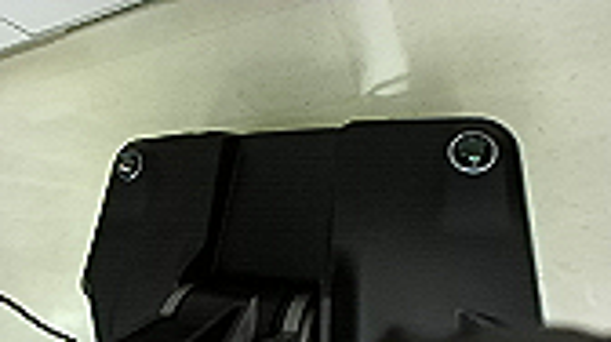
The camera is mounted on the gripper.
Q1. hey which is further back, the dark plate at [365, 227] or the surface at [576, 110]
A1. the surface at [576, 110]

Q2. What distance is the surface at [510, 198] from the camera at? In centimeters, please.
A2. around 38.6 cm

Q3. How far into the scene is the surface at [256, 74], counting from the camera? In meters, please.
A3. around 0.846 m

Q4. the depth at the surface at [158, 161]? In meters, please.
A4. around 0.557 m

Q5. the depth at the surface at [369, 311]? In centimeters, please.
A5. around 38.8 cm

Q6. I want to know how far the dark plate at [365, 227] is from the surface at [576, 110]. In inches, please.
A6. around 20.5 in

